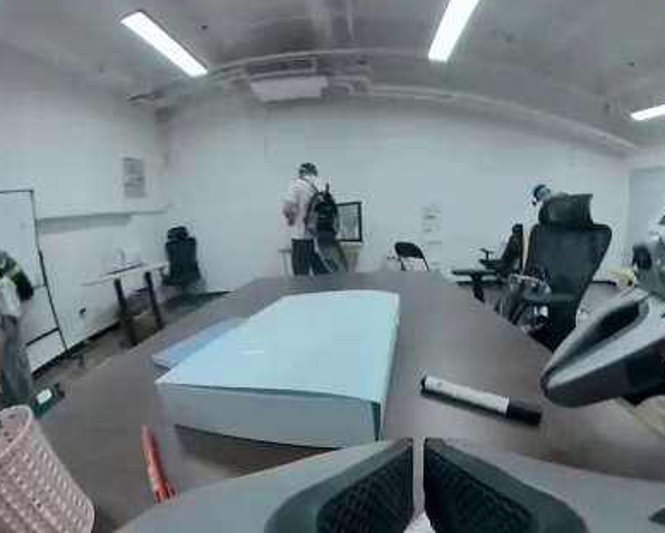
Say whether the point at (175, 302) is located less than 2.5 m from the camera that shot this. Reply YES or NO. NO
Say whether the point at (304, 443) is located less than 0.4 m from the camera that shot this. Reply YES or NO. YES
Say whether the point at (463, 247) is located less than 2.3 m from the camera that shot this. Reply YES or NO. NO
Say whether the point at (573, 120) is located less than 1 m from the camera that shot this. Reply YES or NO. NO
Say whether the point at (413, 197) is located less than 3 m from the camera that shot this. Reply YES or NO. NO
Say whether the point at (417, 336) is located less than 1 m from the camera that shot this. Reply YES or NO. YES
